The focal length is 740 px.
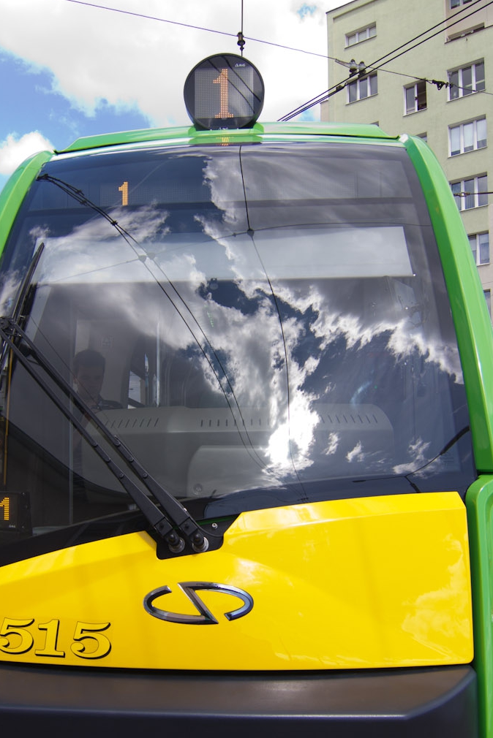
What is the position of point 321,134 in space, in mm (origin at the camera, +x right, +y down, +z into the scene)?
(304, -961, 3128)

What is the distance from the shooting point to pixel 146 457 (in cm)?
215

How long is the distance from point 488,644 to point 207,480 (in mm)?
868

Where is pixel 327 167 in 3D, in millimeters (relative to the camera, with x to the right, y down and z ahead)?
(289, -726, 2751)

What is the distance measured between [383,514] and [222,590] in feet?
1.58

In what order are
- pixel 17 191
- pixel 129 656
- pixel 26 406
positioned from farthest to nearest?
pixel 17 191, pixel 26 406, pixel 129 656

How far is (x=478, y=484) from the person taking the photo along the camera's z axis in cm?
209

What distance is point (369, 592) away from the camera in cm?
193

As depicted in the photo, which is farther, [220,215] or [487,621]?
[220,215]

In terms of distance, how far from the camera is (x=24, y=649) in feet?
6.33

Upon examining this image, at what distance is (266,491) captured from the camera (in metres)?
2.07

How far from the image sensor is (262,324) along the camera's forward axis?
238 cm

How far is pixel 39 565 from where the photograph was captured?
201 centimetres

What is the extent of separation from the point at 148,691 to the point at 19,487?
0.73 meters

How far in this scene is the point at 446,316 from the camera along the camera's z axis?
2387 mm

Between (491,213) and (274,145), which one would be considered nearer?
(274,145)

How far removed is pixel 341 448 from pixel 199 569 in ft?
1.82

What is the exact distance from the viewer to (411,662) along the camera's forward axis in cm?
190

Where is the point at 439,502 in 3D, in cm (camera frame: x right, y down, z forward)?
(53, 37, 205)

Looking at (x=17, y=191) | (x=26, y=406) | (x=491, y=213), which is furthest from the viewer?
(x=491, y=213)

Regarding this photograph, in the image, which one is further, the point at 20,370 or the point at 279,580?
the point at 20,370

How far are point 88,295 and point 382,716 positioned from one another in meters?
1.55

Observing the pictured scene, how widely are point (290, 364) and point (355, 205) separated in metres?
0.68
